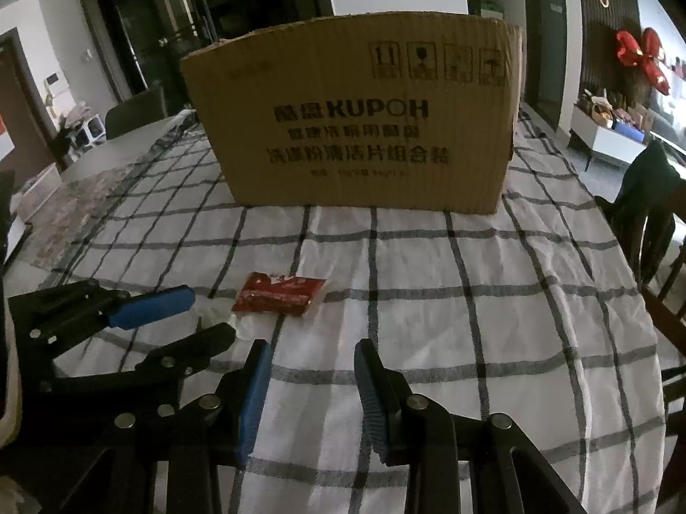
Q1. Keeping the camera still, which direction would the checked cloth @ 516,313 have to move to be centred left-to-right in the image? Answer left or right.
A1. Left.

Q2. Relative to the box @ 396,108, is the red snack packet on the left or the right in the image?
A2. Left.

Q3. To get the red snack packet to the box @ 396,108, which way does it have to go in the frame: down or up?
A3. Up.

